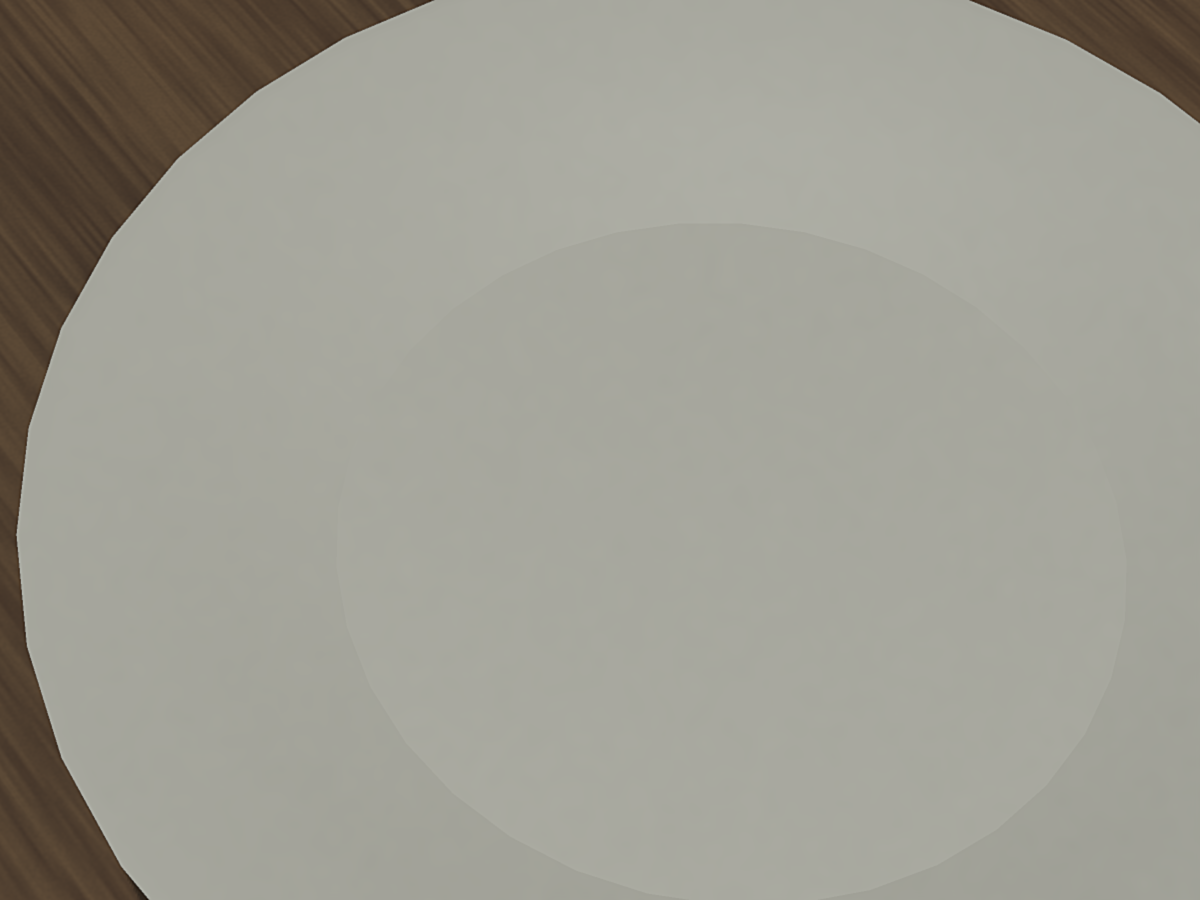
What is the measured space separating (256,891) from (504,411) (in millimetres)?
104

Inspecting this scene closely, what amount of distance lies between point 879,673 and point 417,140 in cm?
13.2

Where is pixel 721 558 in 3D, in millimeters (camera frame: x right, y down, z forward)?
(21, 19, 413)

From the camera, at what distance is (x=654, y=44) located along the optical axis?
1.509 feet

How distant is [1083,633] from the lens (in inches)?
16.07

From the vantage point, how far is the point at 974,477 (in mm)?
424

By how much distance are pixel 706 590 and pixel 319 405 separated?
76mm

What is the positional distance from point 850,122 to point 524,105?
2.43 inches

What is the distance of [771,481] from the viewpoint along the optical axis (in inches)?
16.63

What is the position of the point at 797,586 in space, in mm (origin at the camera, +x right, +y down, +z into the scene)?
(34, 23, 411)

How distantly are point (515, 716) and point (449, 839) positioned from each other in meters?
0.03

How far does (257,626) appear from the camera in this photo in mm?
397

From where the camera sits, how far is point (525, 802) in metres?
0.39

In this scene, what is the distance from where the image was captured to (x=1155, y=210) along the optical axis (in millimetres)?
443

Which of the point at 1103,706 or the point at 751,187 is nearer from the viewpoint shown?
the point at 1103,706

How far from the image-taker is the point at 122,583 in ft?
1.28

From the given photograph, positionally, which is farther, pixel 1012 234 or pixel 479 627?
pixel 1012 234

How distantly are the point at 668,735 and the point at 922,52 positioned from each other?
0.15 meters

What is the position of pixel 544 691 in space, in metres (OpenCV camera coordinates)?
(-0.009, 0.040, 0.398)

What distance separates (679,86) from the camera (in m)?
0.46
